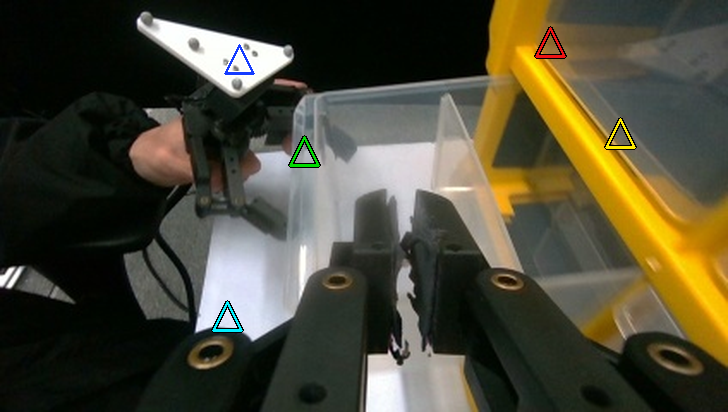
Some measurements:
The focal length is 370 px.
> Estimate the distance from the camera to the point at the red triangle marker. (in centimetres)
The point at the red triangle marker sits about 18.3cm away.
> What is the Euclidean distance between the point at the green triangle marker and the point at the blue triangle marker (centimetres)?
Roughly 10.8cm.
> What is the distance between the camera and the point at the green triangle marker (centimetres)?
About 18.3cm.
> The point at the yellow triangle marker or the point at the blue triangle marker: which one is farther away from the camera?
My answer is the point at the blue triangle marker.
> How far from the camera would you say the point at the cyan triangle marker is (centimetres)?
I'd estimate 32.1cm.
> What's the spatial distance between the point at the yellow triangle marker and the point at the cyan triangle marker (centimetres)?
30.6cm or so.
